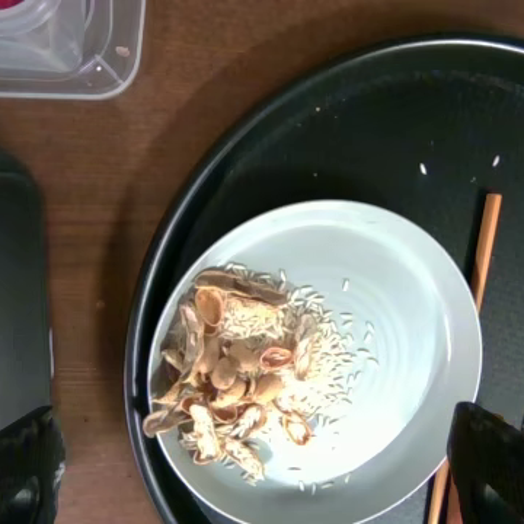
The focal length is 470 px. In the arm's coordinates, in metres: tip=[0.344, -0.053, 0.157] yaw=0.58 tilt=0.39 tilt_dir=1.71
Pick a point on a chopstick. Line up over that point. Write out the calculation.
Chopstick: at (494, 198)
Where the gripper would land: (208, 297)
Error right in the picture ≈ 0.168 m
Error up in the picture ≈ 0.054 m
Picture right, in the arm's axes = (cos(yaw), sin(yaw)) = (cos(0.58), sin(0.58)) = (0.836, 0.548)
Picture up, in the arm's axes = (-sin(yaw), cos(yaw)) = (-0.548, 0.836)
Move = error right * picture right + error up * picture up = 0.168 * (0.836, 0.548) + 0.054 * (-0.548, 0.836) = (0.111, 0.137) m
Target = tip + move = (0.344, -0.053) + (0.111, 0.137) = (0.455, 0.084) m
Distance to move = sqrt(0.111^2 + 0.137^2) = 0.176 m
Lined up already (within 0.02 m)? 0.176 >= 0.02, so no
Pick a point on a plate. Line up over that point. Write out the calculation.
Plate: at (338, 245)
Where the gripper would land: (208, 297)
Error right in the picture ≈ 0.072 m
Error up in the picture ≈ 0.026 m
Picture right, in the arm's axes = (cos(yaw), sin(yaw)) = (cos(0.58), sin(0.58)) = (0.836, 0.548)
Picture up, in the arm's axes = (-sin(yaw), cos(yaw)) = (-0.548, 0.836)
Move = error right * picture right + error up * picture up = 0.072 * (0.836, 0.548) + 0.026 * (-0.548, 0.836) = (0.046, 0.061) m
Target = tip + move = (0.344, -0.053) + (0.046, 0.061) = (0.390, 0.008) m
Distance to move = sqrt(0.046^2 + 0.061^2) = 0.076 m
Lined up already (within 0.02 m)? 0.076 >= 0.02, so no
